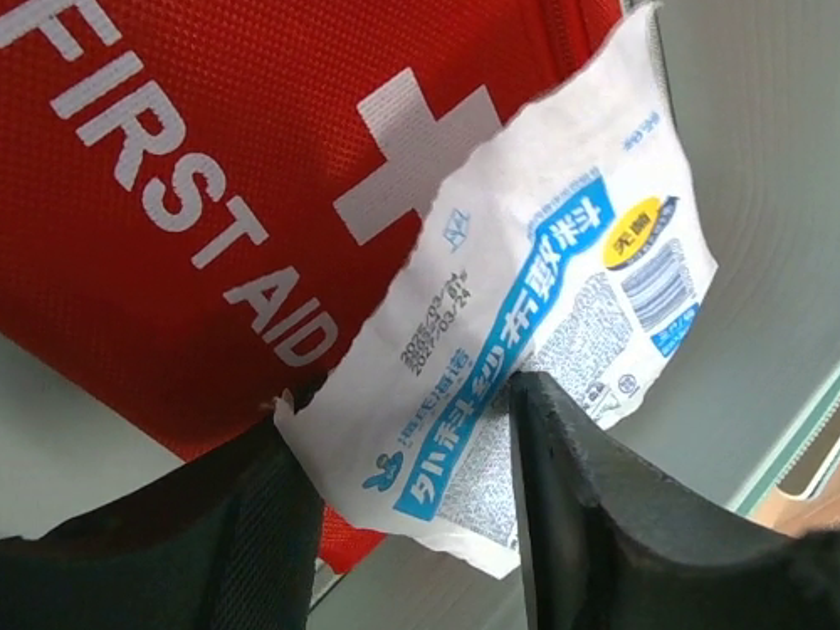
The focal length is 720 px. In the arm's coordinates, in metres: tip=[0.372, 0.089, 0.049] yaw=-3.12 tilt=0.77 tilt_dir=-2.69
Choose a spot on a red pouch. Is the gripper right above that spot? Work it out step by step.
Red pouch: at (138, 73)
Where the gripper would land: (434, 387)
Error right in the picture ≈ -0.041 m
Error up in the picture ≈ 0.071 m
Picture right, in the arm's axes = (cos(yaw), sin(yaw)) = (cos(-3.12), sin(-3.12)) = (-1.000, -0.022)
Picture up, in the arm's axes = (-sin(yaw), cos(yaw)) = (0.022, -1.000)
Move = error right · picture right + error up · picture up = -0.041 · (-1.000, -0.022) + 0.071 · (0.022, -1.000) = (0.043, -0.070) m
Goal = tip + move = (0.372, 0.089) + (0.043, -0.070) = (0.415, 0.019) m
Distance to move = √(0.043² + (-0.070)²) = 0.082 m
Lined up (within 0.02 m)? 0.082 ≥ 0.02, so no
